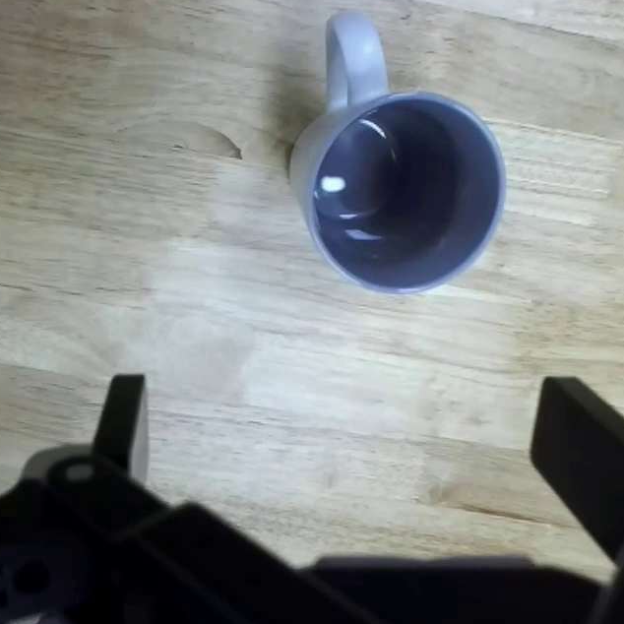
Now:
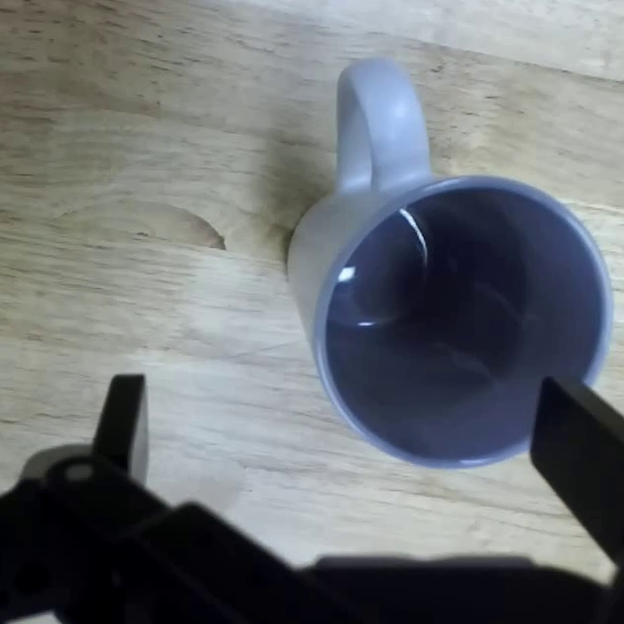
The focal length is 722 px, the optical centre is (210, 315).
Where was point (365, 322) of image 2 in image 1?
[347, 214]
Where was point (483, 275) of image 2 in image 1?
[432, 173]
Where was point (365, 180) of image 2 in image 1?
[343, 103]
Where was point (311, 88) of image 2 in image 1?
[308, 31]
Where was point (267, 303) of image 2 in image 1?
[273, 201]
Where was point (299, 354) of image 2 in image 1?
[298, 242]
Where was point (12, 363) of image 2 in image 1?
[76, 248]
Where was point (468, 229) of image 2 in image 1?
[422, 139]
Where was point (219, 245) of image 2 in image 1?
[237, 155]
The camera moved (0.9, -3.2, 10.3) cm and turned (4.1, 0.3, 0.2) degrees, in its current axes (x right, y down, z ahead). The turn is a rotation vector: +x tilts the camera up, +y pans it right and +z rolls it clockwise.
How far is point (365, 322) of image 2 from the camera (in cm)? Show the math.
Match in image 1: (347, 214)
Lens distortion: small
With the camera's turn undone = (347, 214) rotated by (-4.1, -0.3, -0.2) degrees = (342, 266)
Shift in y = 266 − 322 = -56 px
Pixels from centre = 266 − 315 = -49 px
Depth = (focal length × move down − pixels from centre × move ahead) ÷ shift = (722 × (-3.2) − (-49) × 10.3) ÷ (-56) = (-2310.4 − (-504.7)) ÷ (-56) = -1805.7 ÷ (-56) = 32.2 cm
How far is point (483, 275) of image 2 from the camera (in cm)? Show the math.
Match in image 1: (432, 173)
Lens distortion: small
With the camera's turn undone = (432, 173) rotated by (-4.1, -0.3, -0.2) degrees = (425, 225)
Shift in x = 425 − 483 = -58 px
Pixels from centre = 425 − 210 = 215 px
Depth = (focal length × move right − pixels from centre × move ahead) ÷ shift = (722 × 0.9 − 215 × 10.3) ÷ (-58) = (649.8 − 2214.5) ÷ (-58) = -1564.7 ÷ (-58) = 27.0 cm
